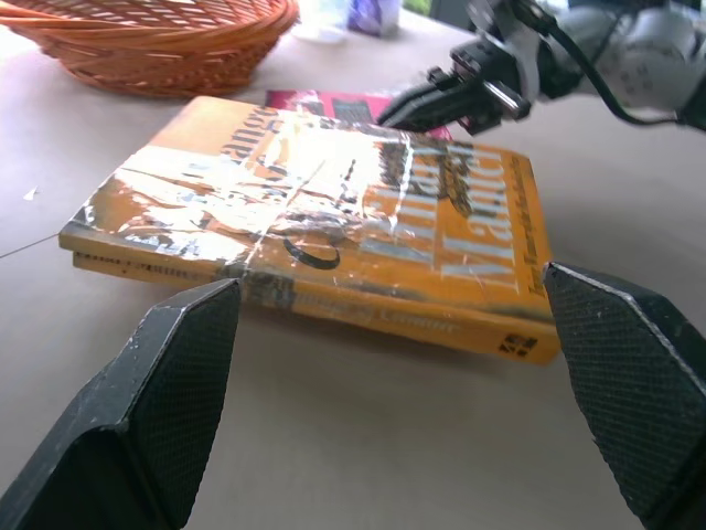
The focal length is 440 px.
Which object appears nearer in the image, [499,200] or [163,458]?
[163,458]

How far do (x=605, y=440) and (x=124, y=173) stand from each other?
0.23m

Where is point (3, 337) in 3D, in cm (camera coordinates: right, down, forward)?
(-16.1, 3.3, 19.8)

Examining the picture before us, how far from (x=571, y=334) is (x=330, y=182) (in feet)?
0.56

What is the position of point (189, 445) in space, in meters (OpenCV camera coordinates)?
(-0.027, 0.030, 0.072)

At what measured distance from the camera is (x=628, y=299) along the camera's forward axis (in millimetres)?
72

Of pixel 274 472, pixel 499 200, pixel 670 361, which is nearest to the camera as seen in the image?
pixel 670 361

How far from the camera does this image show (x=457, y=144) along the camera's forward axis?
0.29 m

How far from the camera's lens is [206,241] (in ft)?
0.63

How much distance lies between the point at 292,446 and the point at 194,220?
110 mm

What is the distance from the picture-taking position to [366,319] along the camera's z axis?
18.2 centimetres

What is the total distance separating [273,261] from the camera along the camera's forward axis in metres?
0.19

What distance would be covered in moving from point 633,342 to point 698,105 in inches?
13.22

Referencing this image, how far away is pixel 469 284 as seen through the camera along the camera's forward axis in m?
0.19

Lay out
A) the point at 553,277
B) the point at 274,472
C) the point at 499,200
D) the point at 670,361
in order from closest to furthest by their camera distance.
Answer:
the point at 670,361, the point at 553,277, the point at 274,472, the point at 499,200

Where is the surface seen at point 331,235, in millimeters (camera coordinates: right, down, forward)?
(-10, -14, 205)

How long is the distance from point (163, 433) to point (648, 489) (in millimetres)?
75

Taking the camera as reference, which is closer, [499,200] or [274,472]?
[274,472]

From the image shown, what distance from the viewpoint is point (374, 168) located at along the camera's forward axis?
0.25m

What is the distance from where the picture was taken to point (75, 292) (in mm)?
222

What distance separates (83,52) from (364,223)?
0.996 ft

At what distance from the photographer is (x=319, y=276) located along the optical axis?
0.601ft

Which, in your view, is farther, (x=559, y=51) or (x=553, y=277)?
(x=559, y=51)
